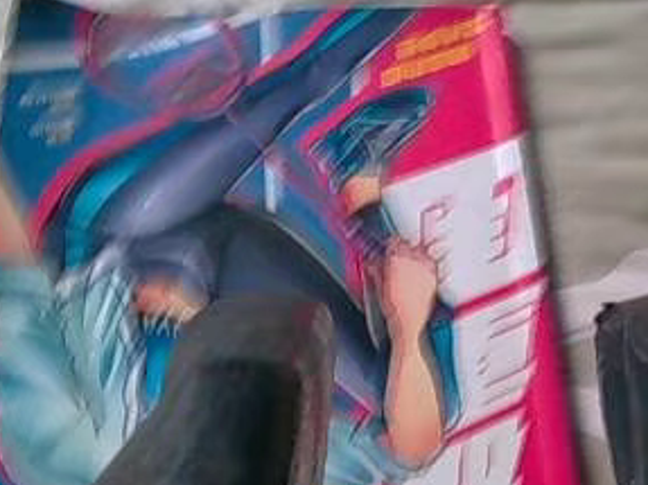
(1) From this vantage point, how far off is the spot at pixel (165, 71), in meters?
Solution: ~0.30 m
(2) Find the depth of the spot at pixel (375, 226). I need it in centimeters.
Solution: ~26 cm
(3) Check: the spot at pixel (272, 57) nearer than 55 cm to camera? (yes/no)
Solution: Yes
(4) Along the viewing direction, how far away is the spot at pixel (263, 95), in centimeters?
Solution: ~29 cm
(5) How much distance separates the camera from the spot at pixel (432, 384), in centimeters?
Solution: ~24 cm
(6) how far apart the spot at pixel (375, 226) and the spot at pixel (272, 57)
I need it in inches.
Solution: ~3 in
